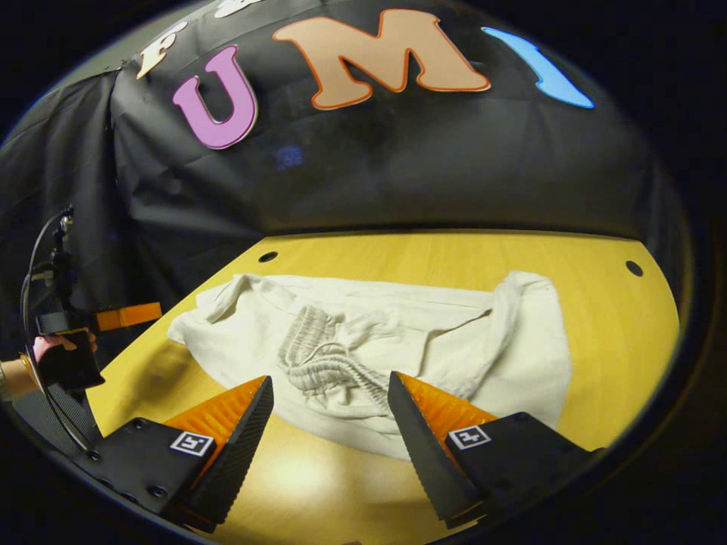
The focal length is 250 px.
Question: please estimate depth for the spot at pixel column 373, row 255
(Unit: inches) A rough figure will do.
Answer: 21 in

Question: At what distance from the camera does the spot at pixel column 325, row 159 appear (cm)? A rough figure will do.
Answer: 43 cm

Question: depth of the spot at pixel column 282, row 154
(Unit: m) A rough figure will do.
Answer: 0.44 m

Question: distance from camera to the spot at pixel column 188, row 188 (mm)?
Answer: 509 mm

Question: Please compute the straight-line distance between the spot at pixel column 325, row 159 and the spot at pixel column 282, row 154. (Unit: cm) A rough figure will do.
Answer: 10 cm

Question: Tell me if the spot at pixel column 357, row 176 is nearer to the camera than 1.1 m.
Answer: Yep

